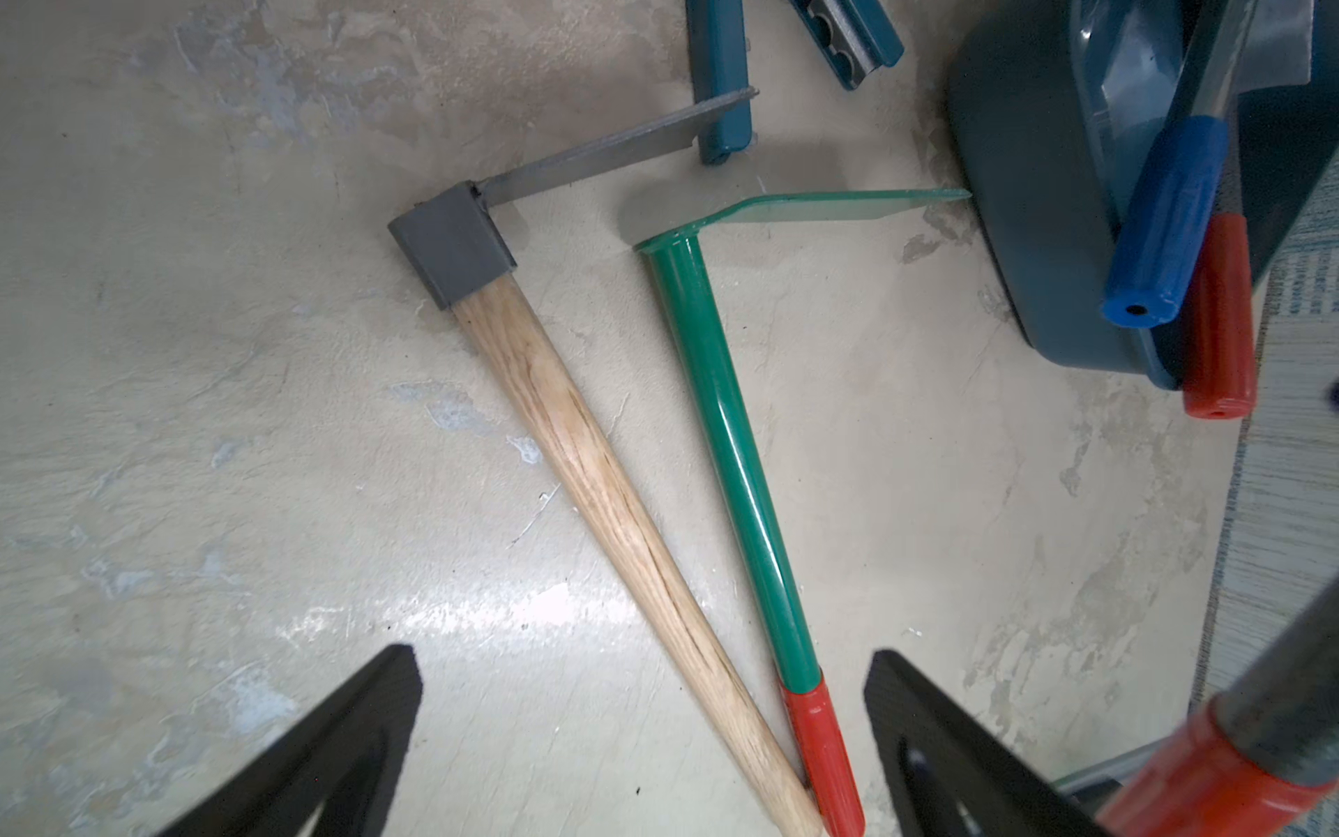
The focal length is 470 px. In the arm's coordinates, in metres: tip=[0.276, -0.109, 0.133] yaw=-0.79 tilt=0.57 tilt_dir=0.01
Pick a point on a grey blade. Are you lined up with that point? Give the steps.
Grey blade: at (662, 134)
Spot straight below the gripper: (538, 515)
Offset right in the image ≈ 0.044 m
Offset up in the image ≈ 0.142 m
Image right, in the arm's axes = (cos(yaw), sin(yaw)) = (cos(-0.79), sin(-0.79)) = (0.704, -0.710)
Image up, in the arm's axes = (-sin(yaw), cos(yaw)) = (0.710, 0.704)
Move = offset right * image right + offset up * image up = 0.044 * (0.704, -0.710) + 0.142 * (0.710, 0.704) = (0.132, 0.069) m
New position = tip + move = (0.276, -0.109) + (0.132, 0.069) = (0.408, -0.040) m
Length of the move = sqrt(0.132^2 + 0.069^2) = 0.149 m
Lined up (within 0.02 m)? 0.149 >= 0.02, so no
